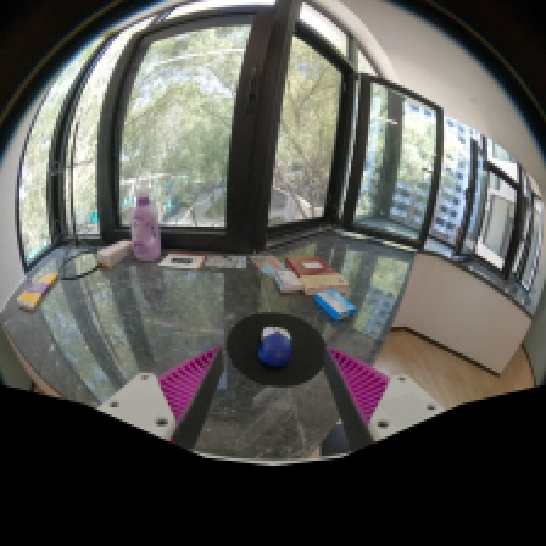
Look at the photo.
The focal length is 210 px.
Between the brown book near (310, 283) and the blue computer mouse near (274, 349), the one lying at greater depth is the brown book.
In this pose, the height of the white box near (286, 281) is 2.2 cm.
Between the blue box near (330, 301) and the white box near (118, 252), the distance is 78.0 cm.
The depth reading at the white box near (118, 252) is 66.0 cm.
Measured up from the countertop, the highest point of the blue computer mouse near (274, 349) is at 4.8 cm.
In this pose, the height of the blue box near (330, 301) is 2.7 cm.
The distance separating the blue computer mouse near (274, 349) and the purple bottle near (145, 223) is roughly 61.5 cm.
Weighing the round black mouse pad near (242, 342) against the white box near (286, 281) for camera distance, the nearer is the round black mouse pad.
